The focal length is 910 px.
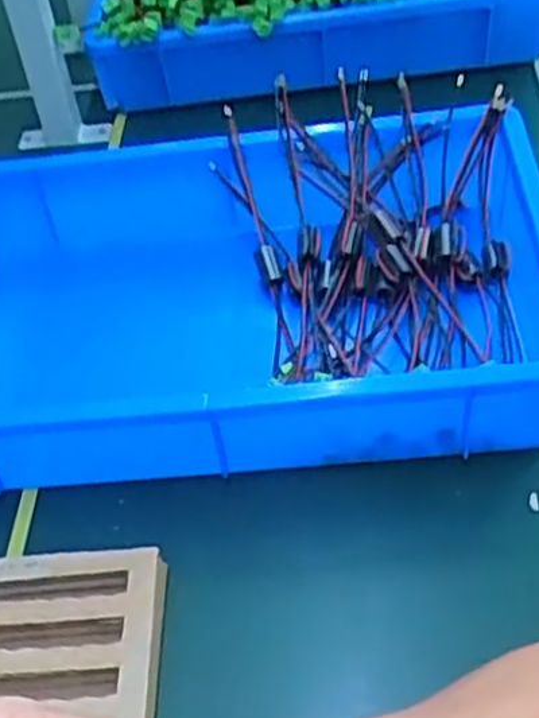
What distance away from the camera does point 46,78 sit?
0.827m

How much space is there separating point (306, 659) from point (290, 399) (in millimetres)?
147

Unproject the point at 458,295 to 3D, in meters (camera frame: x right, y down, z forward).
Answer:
(0.130, -0.040, 0.646)

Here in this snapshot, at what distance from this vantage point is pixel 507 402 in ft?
1.699

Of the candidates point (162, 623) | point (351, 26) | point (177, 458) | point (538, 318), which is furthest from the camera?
point (351, 26)

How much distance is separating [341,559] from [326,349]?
0.158 m

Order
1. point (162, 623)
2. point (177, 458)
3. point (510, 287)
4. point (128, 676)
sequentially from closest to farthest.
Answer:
point (128, 676)
point (162, 623)
point (177, 458)
point (510, 287)

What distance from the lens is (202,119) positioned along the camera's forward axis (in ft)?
2.884

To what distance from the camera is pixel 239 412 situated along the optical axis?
1.695 feet

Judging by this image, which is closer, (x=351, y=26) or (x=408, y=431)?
(x=408, y=431)

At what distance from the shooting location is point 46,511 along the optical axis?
586 millimetres

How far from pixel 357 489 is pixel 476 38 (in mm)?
477

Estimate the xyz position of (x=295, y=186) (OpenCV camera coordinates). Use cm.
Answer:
(1.9, -12.1, 70.1)

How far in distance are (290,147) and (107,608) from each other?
0.366 metres

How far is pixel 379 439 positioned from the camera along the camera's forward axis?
0.549 meters

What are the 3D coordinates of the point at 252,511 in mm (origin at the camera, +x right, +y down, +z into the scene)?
(-10, 95, 553)

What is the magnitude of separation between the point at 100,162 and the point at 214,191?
0.088 metres

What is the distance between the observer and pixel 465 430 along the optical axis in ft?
1.781

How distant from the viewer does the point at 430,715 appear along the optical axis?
293mm

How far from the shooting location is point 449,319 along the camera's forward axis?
61.4 cm

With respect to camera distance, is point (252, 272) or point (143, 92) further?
point (143, 92)

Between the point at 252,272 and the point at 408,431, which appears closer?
the point at 408,431

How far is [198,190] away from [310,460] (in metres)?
0.252
